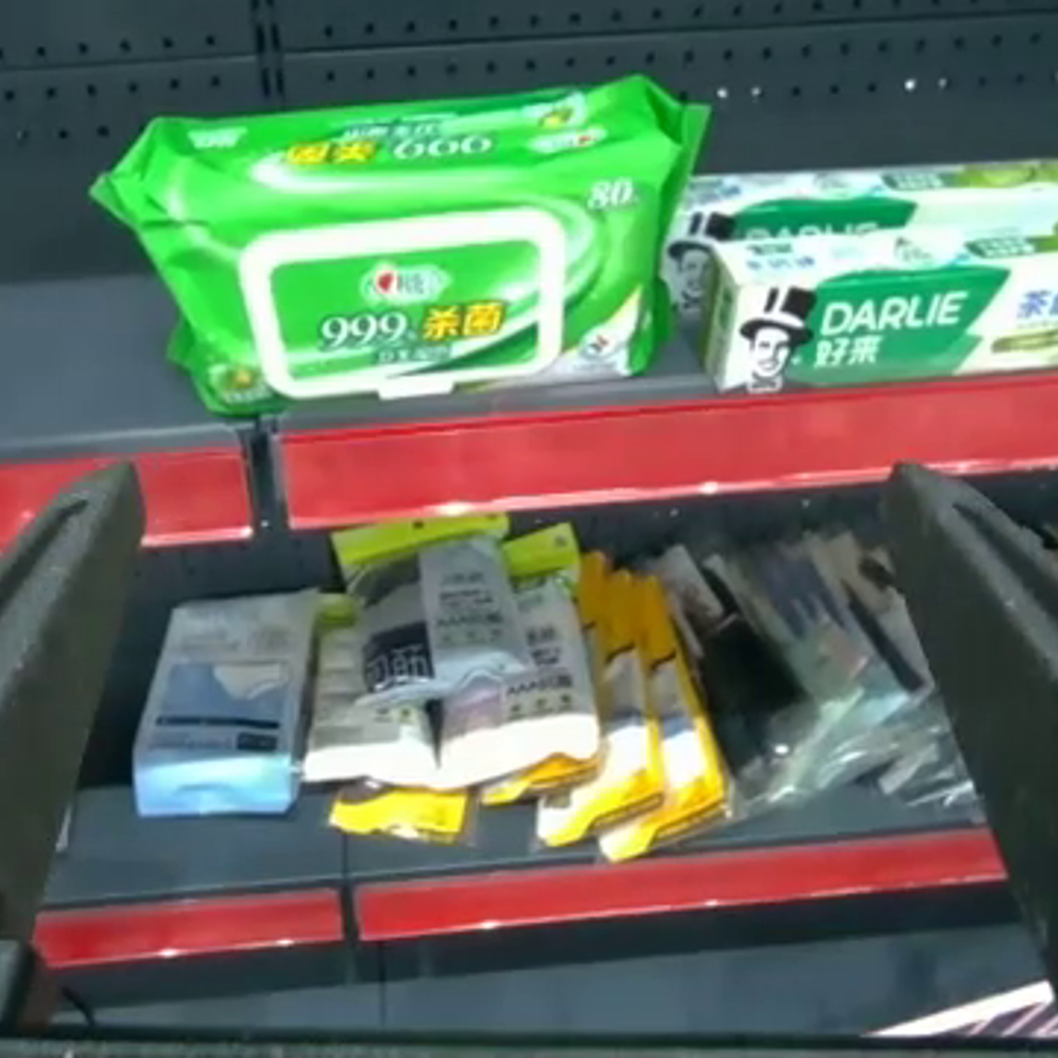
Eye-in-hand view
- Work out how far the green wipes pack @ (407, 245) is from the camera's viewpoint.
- 33.4 cm
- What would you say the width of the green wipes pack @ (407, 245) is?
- 10.5 cm
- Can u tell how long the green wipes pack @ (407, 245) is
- 17.9 cm
